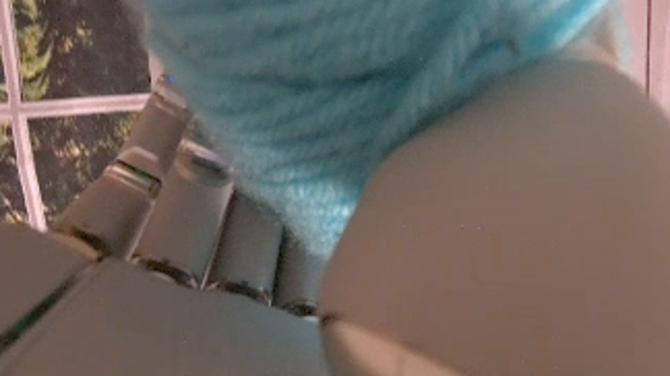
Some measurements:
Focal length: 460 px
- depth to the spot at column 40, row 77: 16.1 inches
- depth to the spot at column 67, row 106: 16.4 inches
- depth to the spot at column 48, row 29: 16.0 inches
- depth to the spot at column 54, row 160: 16.6 inches
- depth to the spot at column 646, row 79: 16.6 inches
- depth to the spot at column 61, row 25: 16.0 inches
